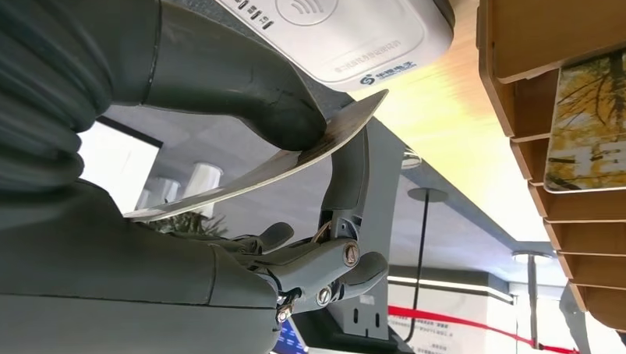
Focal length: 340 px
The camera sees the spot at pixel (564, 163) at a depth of 8.9 centimeters.
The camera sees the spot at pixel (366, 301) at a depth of 126.6 centimeters.
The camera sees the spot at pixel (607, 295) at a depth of 19.4 centimeters.
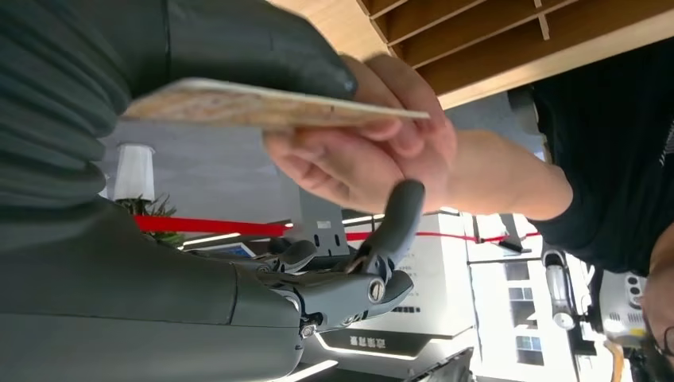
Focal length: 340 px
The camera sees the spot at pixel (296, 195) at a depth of 141.3 centimeters.
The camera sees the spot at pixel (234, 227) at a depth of 144.9 centimeters.
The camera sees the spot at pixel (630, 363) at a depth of 147.4 centimeters.
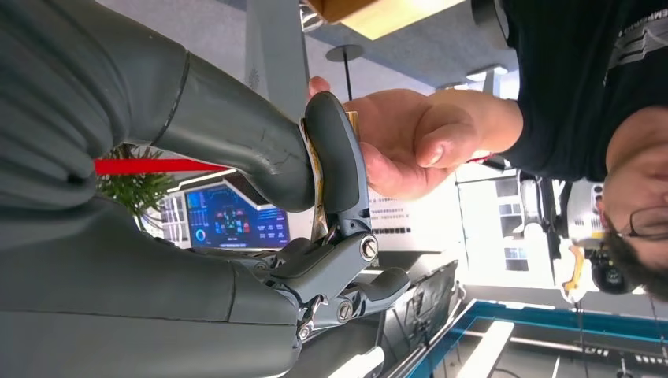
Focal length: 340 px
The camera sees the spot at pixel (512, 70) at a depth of 352.6 centimeters.
